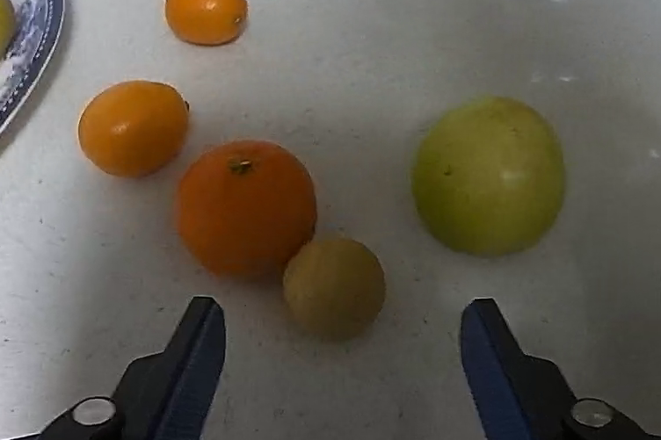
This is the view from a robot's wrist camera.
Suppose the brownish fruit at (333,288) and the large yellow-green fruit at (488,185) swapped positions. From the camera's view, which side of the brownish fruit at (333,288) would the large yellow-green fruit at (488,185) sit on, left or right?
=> left
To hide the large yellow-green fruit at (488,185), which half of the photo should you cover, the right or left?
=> right
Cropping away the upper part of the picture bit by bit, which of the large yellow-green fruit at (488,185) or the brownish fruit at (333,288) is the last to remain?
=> the brownish fruit
